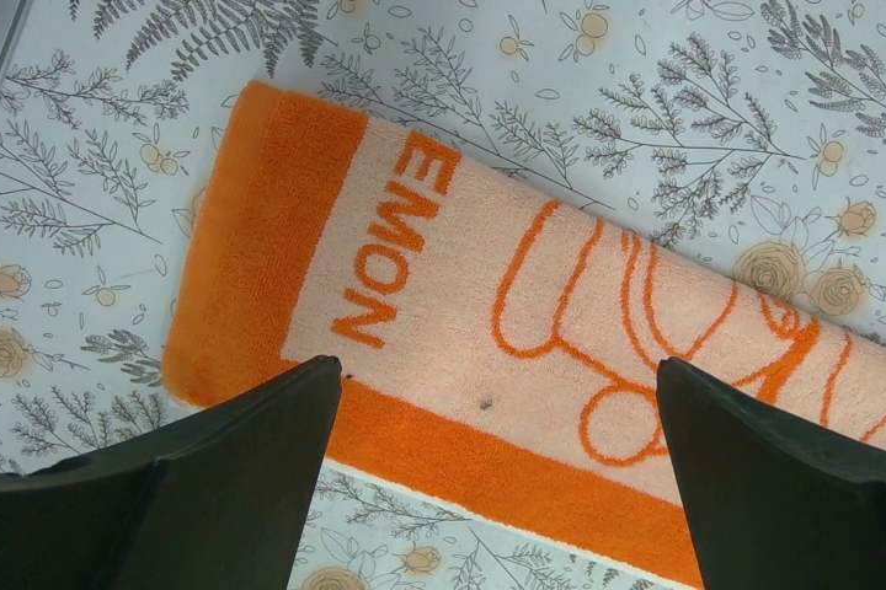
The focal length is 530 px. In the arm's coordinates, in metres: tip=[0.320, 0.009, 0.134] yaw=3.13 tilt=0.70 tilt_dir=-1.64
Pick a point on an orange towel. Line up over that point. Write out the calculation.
Orange towel: at (498, 312)
Going straight down, the gripper lands at: (489, 297)
Offset right in the picture ≈ 0.005 m
Offset up in the picture ≈ -0.008 m
Picture right, in the arm's axes = (cos(yaw), sin(yaw)) = (cos(3.13), sin(3.13)) = (-1.000, 0.012)
Picture up, in the arm's axes = (-sin(yaw), cos(yaw)) = (-0.012, -1.000)
Move = offset right * picture right + offset up * picture up = 0.005 * (-1.000, 0.012) + (-0.008) * (-0.012, -1.000) = (-0.005, 0.008) m
Target = tip + move = (0.320, 0.009) + (-0.005, 0.008) = (0.315, 0.017) m
Length of the move = sqrt((-0.005)^2 + 0.008^2) = 0.009 m
Lined up to begin with (within 0.02 m)? 0.009 < 0.02, so yes
